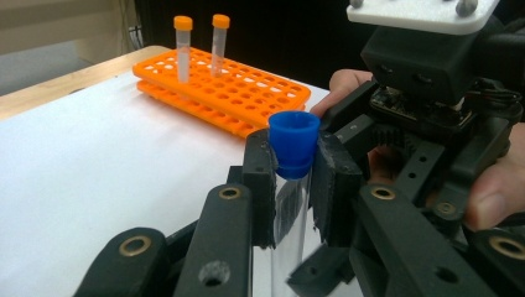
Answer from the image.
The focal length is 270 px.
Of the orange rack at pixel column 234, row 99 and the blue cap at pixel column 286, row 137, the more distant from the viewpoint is the orange rack.
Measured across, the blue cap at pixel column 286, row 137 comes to 1.6 centimetres.
